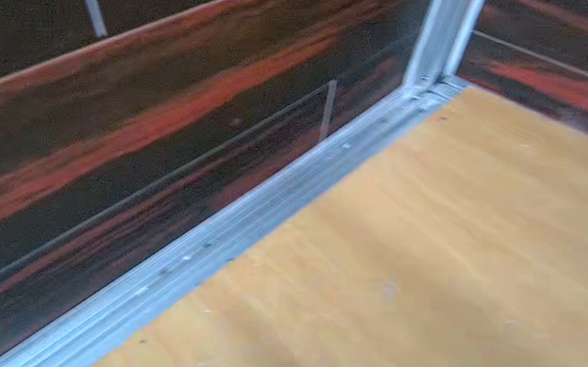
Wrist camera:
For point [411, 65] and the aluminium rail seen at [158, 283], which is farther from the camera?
point [411, 65]
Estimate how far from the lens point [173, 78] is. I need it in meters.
0.244 m
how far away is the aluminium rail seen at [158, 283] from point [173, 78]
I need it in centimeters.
15.6 cm
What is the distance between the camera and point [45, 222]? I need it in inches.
8.6 in
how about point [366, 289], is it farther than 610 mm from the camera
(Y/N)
N
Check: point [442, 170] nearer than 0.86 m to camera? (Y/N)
Y
